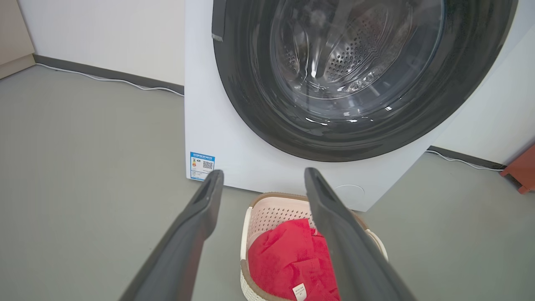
- the small white care label at 201,162 breadth (centimetres): 7
- viewer distance to the basket (centimetres): 50
- the small white care label at 201,162 camera depth (centimetres): 57
